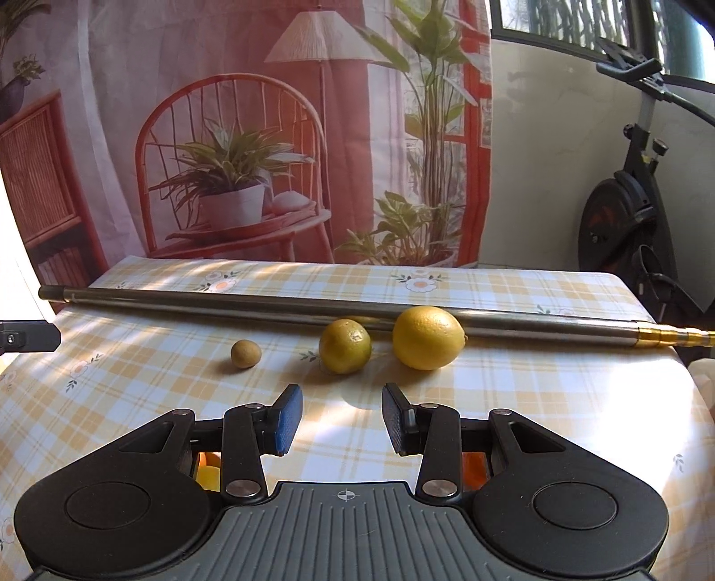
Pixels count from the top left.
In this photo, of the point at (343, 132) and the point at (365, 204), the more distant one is the point at (365, 204).
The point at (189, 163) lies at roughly 22.6 inches from the camera.
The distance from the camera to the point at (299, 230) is 29.5 inches.
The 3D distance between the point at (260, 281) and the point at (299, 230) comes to 13.3 inches.
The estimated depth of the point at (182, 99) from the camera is 19.4 inches.
